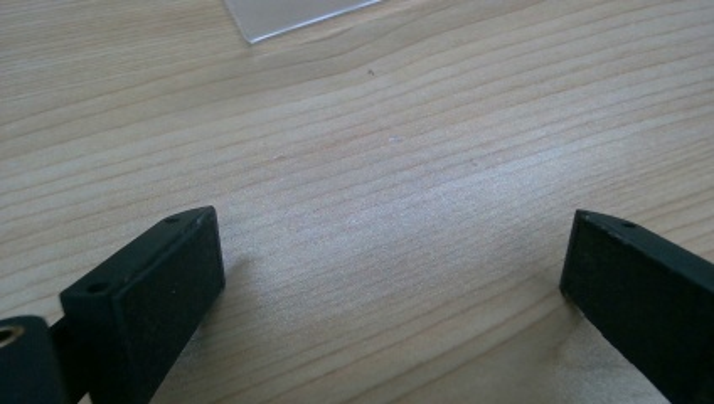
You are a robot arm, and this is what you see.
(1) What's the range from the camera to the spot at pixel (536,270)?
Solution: About 163 mm from the camera.
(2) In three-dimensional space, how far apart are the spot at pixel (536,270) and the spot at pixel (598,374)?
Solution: Around 46 mm.
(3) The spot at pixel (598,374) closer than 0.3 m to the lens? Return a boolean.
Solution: True
